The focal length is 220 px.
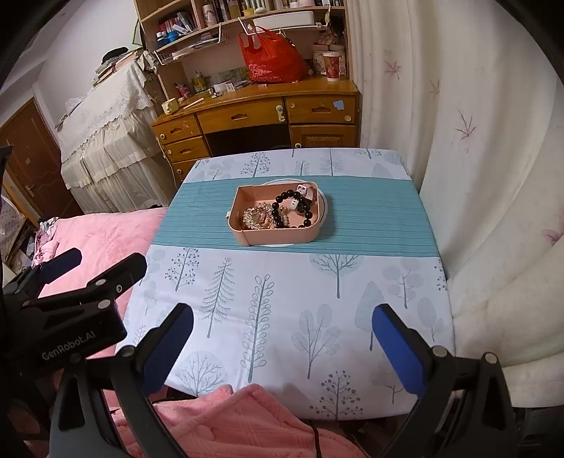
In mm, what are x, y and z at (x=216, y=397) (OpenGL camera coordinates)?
(-83, -196, -212)

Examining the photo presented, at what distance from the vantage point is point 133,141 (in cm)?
99.9

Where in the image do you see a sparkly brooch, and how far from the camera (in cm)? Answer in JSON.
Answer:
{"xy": [259, 215], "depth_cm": 44.3}

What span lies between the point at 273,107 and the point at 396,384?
1.097m

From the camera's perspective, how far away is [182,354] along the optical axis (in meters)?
0.314

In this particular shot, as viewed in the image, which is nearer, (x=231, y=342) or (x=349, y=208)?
(x=231, y=342)

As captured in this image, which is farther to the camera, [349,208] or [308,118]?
[308,118]

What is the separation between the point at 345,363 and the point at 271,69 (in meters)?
1.196

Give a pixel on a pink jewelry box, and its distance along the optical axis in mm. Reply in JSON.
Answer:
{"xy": [282, 238], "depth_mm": 400}

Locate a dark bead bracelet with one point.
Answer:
(307, 215)

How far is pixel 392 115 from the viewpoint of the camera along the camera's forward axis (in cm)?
52.2

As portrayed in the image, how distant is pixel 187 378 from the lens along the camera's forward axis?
287 mm

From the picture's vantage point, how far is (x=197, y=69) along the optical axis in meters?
1.089

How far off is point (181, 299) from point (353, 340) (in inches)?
12.54

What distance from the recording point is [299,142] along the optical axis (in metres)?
1.033

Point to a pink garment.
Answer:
(229, 423)

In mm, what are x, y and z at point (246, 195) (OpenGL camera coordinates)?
(-83, 108, -482)

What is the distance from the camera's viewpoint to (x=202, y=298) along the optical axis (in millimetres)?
373

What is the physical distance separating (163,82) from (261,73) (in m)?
0.689

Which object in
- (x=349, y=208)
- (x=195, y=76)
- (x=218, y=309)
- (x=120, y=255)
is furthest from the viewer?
(x=195, y=76)

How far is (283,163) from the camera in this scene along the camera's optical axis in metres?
0.570
